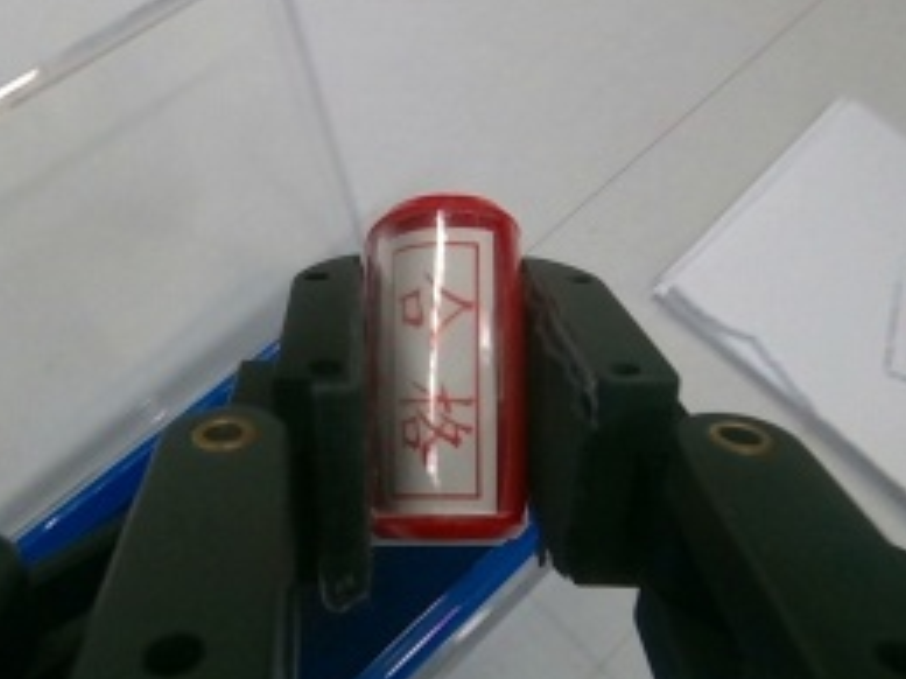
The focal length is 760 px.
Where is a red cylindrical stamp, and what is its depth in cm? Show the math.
Pixel: (442, 243)
Edges: (440, 197), (451, 539)
Size in pixels = sqrt((451 - 440)^2 + (539 - 197)^2) = 342 px
Actual size: about 4.6 cm
Distance = focal length * actual size / size in pixels = 760 * 4.6 / 342 = 10.2 cm
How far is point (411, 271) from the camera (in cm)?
10.4
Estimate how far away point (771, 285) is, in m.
0.222
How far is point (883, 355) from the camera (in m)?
0.216
